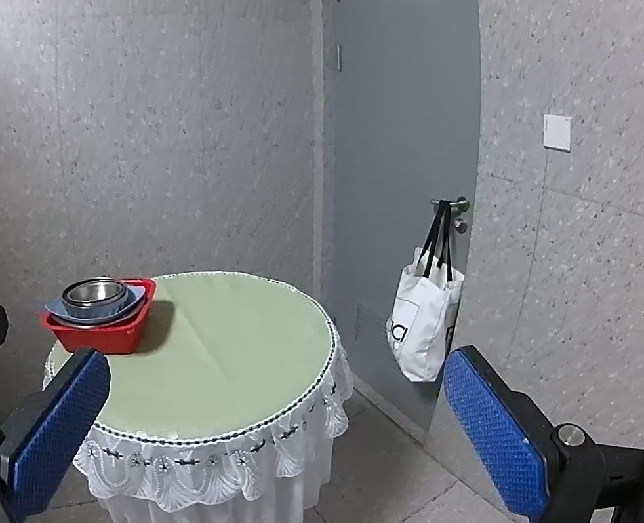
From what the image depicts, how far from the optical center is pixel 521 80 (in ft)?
3.21

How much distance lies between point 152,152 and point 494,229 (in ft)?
4.43

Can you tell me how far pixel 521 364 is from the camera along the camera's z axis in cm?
115.4

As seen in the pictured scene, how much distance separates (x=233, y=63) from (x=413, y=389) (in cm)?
166.8

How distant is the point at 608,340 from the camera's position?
2.865ft

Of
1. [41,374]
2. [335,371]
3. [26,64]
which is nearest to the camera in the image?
[335,371]

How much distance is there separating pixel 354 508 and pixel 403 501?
0.676 feet

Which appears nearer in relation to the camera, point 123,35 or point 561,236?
point 561,236

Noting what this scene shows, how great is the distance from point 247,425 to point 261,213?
1372mm

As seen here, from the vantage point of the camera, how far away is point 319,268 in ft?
7.08

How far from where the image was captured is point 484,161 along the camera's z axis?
1.18 metres

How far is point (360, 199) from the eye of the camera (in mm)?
1827

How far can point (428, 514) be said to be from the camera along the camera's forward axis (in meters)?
1.35

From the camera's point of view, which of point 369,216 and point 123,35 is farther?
point 369,216

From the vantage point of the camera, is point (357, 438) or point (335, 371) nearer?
point (335, 371)

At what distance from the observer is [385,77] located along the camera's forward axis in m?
1.52

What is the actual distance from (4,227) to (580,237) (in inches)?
79.57

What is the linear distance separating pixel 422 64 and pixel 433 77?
7.2cm

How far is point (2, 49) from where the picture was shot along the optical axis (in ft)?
3.47

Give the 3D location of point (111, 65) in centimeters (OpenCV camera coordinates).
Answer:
(-85.0, -80.6, 133.6)

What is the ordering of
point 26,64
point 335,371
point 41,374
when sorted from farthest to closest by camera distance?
point 41,374, point 26,64, point 335,371

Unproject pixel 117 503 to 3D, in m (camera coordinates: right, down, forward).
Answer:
(-0.402, 0.507, 0.636)

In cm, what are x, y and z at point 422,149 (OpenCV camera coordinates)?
(38.2, -41.6, 143.3)
